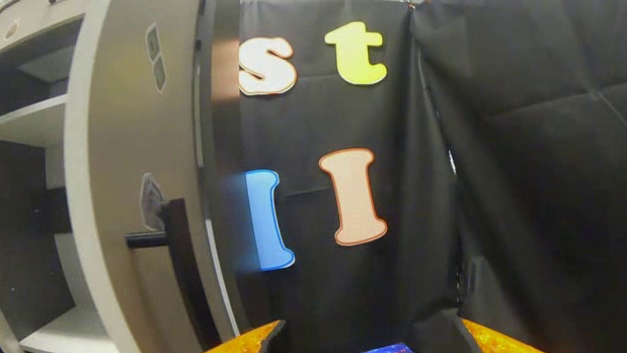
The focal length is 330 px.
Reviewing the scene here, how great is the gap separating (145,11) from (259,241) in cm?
73.0

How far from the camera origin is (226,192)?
429 millimetres

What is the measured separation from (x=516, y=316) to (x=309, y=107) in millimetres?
925

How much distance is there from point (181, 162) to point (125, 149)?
0.13 metres

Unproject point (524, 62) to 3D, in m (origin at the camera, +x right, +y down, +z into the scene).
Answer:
(0.454, -0.299, 0.571)

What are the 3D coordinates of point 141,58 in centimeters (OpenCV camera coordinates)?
(-12.5, -9.3, 19.3)

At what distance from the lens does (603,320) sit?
40.1 cm

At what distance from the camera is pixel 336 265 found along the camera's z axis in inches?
36.70

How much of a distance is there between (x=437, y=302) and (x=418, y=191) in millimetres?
418

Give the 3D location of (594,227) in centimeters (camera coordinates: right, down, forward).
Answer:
(52.9, 10.8, 44.2)

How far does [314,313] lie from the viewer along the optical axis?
0.90m

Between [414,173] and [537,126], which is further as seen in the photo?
[414,173]

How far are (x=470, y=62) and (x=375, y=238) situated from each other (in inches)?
25.51

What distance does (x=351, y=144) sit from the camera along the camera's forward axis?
979 mm

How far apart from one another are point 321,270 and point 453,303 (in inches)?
17.48

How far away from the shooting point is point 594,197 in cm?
43.9

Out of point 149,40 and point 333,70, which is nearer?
point 149,40

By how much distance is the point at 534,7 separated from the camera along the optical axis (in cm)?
51.1

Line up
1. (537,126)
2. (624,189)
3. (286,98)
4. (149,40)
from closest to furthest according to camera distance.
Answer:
1. (149,40)
2. (624,189)
3. (537,126)
4. (286,98)

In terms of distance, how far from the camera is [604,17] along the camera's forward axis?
1.133 feet

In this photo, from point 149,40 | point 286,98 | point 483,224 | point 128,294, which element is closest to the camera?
point 128,294

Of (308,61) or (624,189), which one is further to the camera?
(308,61)

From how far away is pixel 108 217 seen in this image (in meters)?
0.14
